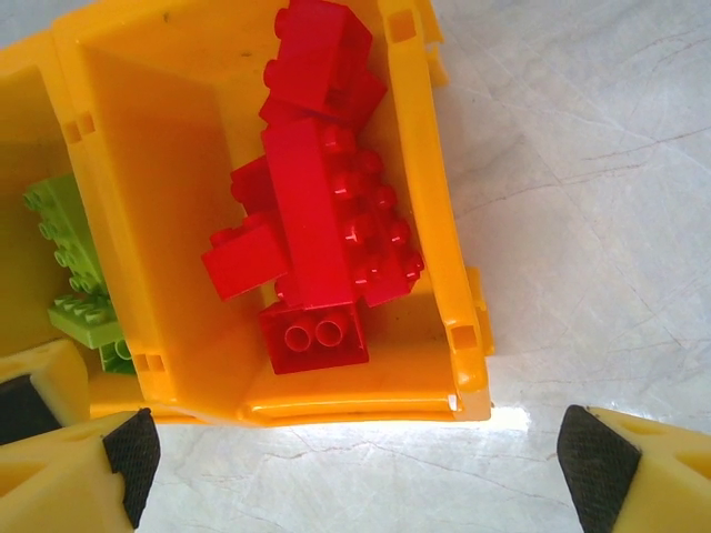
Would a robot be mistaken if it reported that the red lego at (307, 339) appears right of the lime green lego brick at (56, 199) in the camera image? no
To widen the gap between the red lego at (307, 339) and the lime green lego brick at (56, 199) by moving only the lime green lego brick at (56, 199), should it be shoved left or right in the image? left
